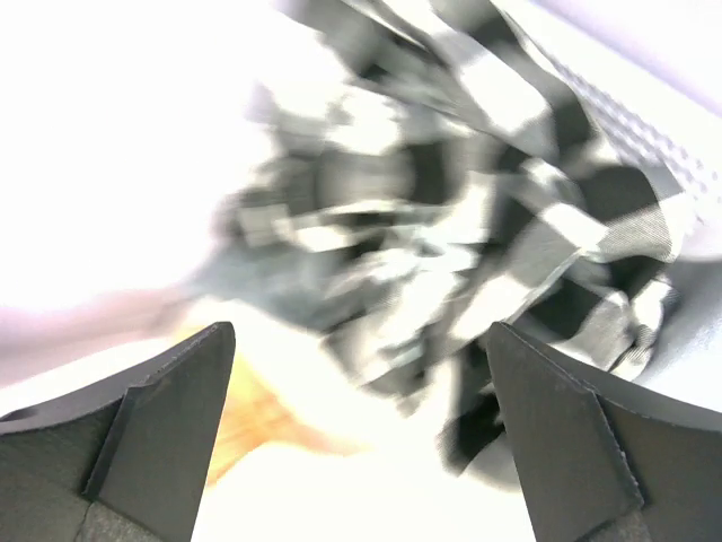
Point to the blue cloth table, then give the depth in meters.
I don't see a blue cloth table.
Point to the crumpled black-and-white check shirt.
column 451, row 216
